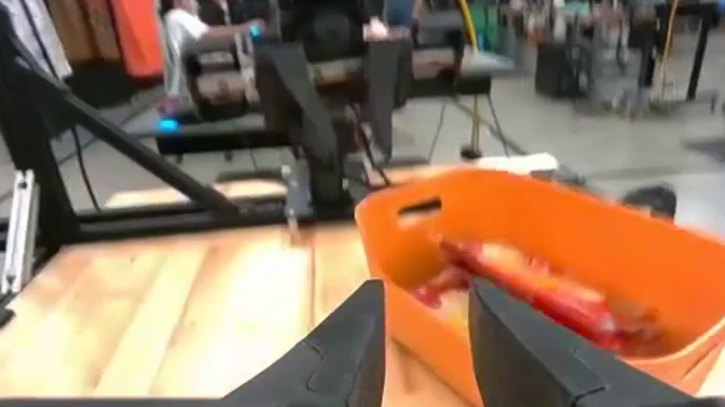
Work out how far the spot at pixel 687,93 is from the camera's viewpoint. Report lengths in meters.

~4.042 meters

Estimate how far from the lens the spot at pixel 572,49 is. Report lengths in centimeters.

~445.6 centimeters

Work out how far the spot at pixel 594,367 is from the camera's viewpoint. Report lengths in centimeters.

~6.3 centimeters

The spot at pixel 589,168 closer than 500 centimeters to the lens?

yes

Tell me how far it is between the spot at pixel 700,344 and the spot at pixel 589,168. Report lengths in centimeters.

~300.4 centimeters

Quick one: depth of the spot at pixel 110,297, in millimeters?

~530 millimeters

